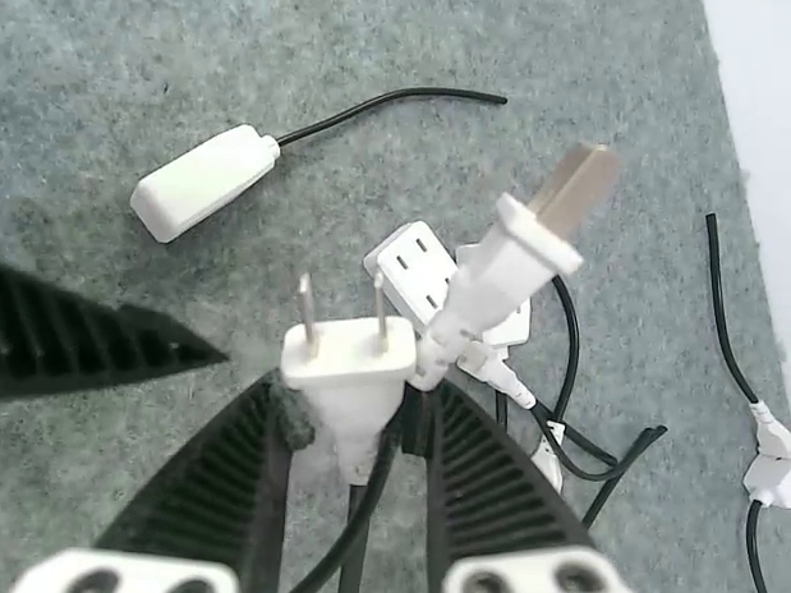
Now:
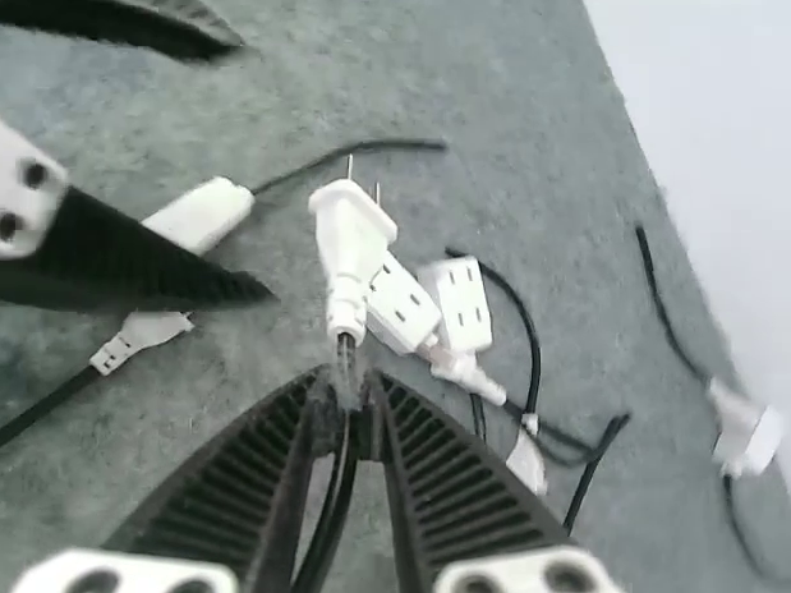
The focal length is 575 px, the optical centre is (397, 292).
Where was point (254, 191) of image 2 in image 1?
[282, 141]
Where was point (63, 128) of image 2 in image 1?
[70, 46]
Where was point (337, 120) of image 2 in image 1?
[387, 61]
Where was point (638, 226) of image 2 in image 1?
[710, 214]
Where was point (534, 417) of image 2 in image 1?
[561, 425]
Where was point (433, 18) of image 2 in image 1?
out of view
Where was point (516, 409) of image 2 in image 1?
[544, 411]
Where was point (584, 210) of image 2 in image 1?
[653, 192]
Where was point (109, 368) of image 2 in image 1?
hidden
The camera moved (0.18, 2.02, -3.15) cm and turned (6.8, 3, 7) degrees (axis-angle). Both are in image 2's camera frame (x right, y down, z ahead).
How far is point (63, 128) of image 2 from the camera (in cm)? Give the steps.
In image 1: (70, 46)
Lens distortion: small
Without the rotation = (70, 46) rotated by (-6.8, -3, -7) degrees = (19, 159)
Shift in x = 19 - 63 = -44 px
Pixels from centre = 19 - 397 = -378 px
Depth = (focal length * move right - pixels from centre * move ahead) / shift = (575 * 0.18 - (-378) * (-3.15)) / (-44) = (103.5 - 1190.7) / (-44) = -1087.2 / (-44) = 24.7 cm
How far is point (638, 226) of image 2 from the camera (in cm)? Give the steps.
In image 1: (710, 214)
Lens distortion: small
Without the rotation = (710, 214) rotated by (-6.8, -3, -7) degrees = (661, 249)
Shift in x = 661 - 638 = 23 px
Pixels from centre = 661 - 397 = 264 px
Depth = (focal length * move right - pixels from centre * move ahead) / shift = (575 * 0.18 - 264 * (-3.15)) / 23 = (103.5 - (-831.6)) / 23 = 935.1 / 23 = 40.7 cm
